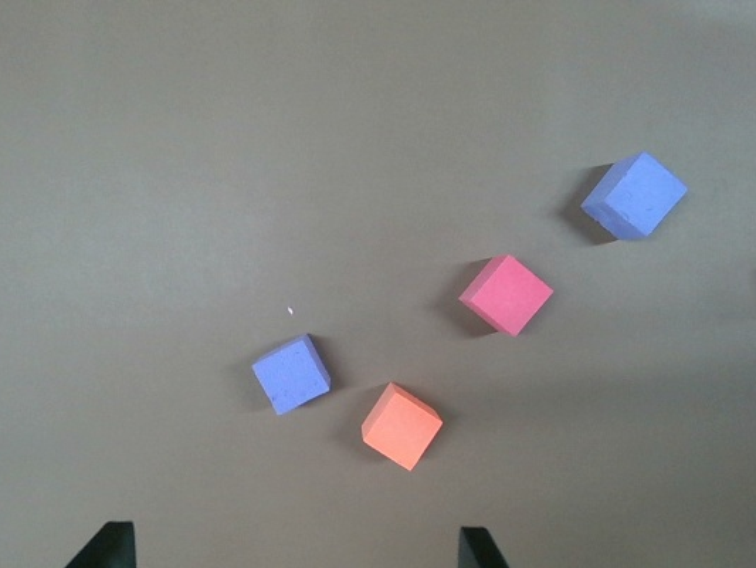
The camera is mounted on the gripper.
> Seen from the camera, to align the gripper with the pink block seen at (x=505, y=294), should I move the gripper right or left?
Right.
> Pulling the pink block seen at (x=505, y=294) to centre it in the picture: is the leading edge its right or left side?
Left.
